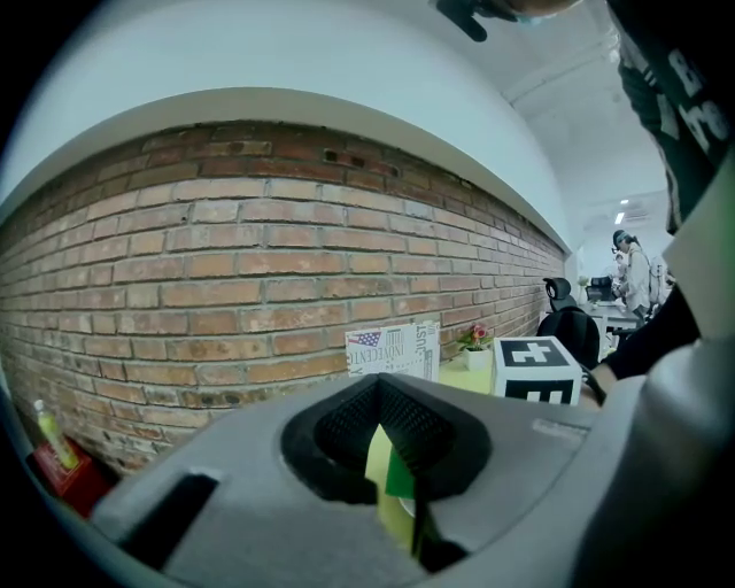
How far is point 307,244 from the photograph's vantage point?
0.368m

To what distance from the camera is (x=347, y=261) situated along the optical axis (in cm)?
40.8

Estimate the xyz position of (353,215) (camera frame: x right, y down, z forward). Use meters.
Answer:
(-0.050, -0.191, 0.414)

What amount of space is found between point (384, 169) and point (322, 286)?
15.25 inches

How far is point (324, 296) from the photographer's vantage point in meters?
0.384

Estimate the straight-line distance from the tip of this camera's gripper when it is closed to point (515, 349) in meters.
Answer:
0.114

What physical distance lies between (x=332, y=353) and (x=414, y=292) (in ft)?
0.907

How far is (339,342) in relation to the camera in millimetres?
397

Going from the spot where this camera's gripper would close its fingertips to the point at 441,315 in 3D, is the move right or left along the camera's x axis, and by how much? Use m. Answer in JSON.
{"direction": "right", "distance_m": 0.215}

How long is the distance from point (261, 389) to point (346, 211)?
1.529ft

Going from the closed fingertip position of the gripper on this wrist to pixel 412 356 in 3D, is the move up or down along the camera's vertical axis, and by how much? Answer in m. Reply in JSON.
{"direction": "down", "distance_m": 0.115}

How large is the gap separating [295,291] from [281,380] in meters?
0.206

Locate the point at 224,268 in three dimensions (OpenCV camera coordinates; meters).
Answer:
(-0.307, -0.048, 0.293)

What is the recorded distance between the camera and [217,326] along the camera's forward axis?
285 millimetres

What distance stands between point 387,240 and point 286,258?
25.9 centimetres

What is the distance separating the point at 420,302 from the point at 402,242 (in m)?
0.182

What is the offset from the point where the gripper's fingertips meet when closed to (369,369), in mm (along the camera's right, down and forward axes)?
(-17, 129, 273)

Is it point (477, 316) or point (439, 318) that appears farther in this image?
point (477, 316)

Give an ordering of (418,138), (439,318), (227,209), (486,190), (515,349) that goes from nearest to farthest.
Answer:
1. (515,349)
2. (227,209)
3. (418,138)
4. (439,318)
5. (486,190)

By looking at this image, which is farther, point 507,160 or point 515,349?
point 507,160

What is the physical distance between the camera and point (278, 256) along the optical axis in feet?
1.121

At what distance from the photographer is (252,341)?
0.316 metres

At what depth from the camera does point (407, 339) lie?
417 millimetres

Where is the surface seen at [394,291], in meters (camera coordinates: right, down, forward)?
(0.058, 0.000, 0.463)

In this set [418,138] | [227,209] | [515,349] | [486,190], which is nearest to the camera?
[515,349]

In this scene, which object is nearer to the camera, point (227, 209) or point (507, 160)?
point (227, 209)

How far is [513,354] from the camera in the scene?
0.114 meters
